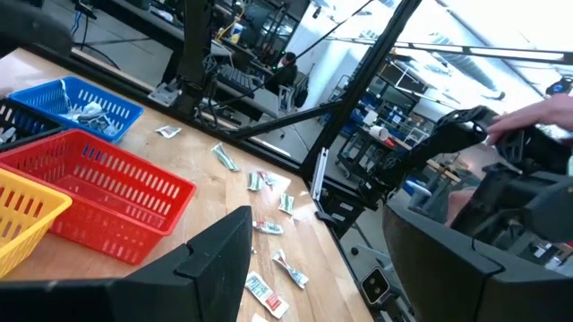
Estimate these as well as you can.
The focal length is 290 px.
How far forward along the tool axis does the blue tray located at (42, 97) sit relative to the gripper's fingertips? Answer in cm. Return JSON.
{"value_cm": 28.0}
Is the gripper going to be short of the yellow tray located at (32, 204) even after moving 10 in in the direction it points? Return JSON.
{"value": false}
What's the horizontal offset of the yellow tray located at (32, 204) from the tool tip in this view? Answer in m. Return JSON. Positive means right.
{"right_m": -0.217}
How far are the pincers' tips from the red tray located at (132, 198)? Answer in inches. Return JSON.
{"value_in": 12.5}
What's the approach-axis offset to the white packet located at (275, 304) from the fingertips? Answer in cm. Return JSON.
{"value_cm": 16.3}
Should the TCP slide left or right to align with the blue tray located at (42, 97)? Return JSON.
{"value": "left"}
